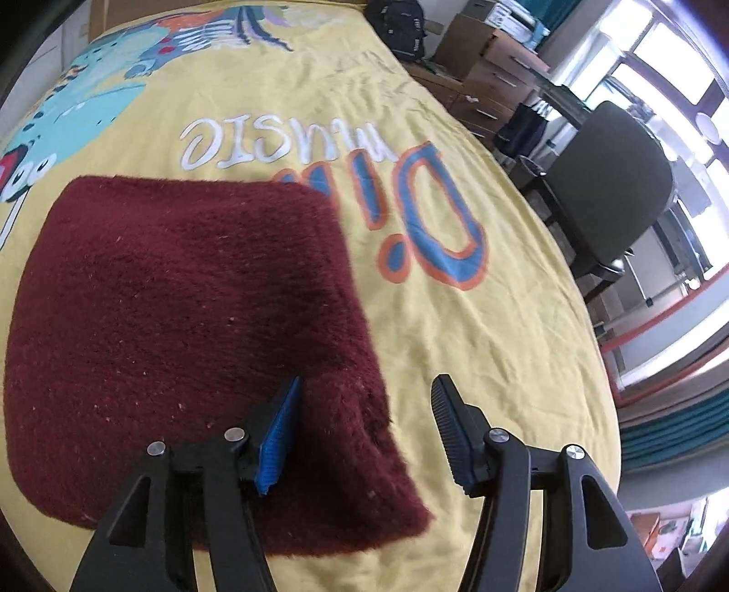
- Give me the range from the camera to pixel x=500, y=90. (in inches)
= 44.0
- Tell me the distance from the viewpoint to pixel x=464, y=533. (in inches)
= 7.0
- What is the depth value of pixel x=547, y=385 (inches)?
= 10.9
- Determine whether pixel x=150, y=167 or pixel x=551, y=214 is closer to the camera.
= pixel x=150, y=167
- Camera distance of pixel x=208, y=109 (inches)?
= 11.8
- How far is pixel x=560, y=385 located from pixel x=551, y=214 (inches)?
= 30.0
